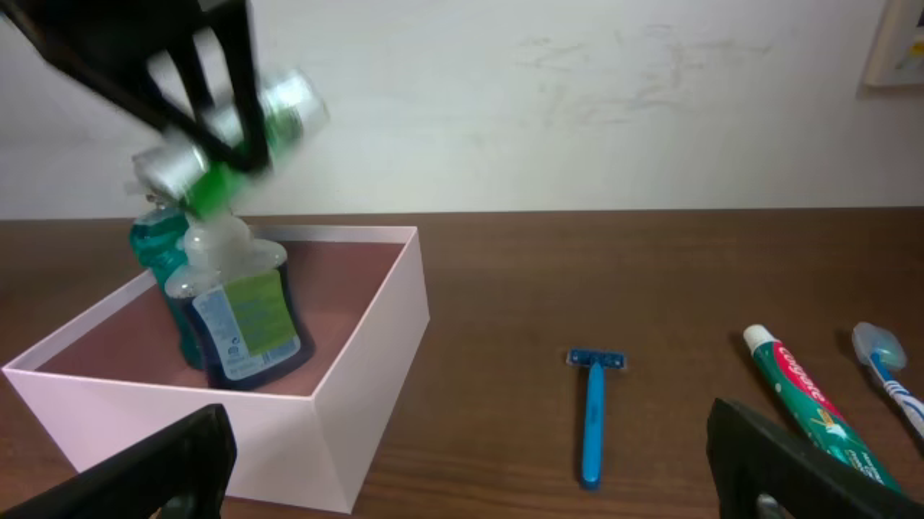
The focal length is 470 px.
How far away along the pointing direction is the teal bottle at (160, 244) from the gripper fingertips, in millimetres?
230 mm.

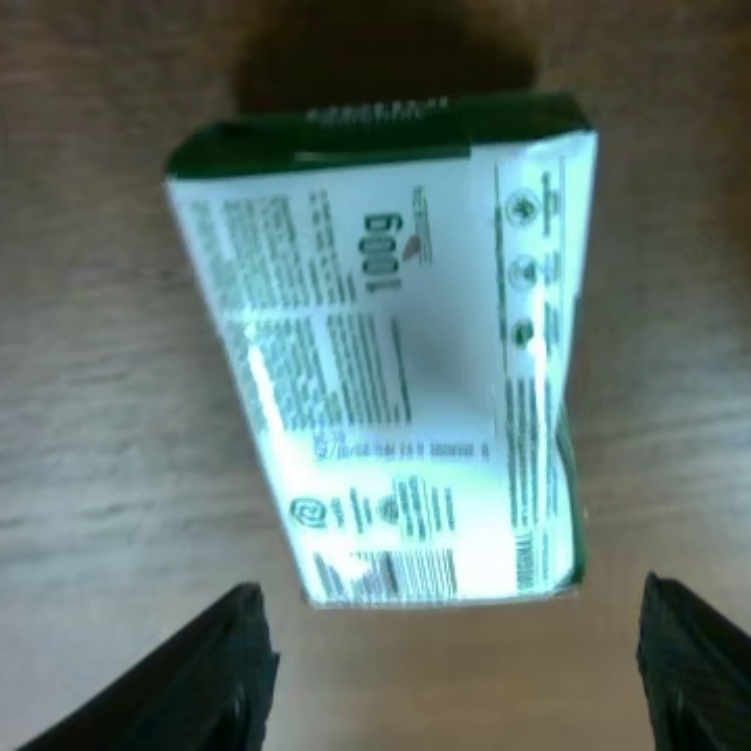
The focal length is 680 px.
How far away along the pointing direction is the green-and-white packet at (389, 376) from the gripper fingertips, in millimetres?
18 mm.

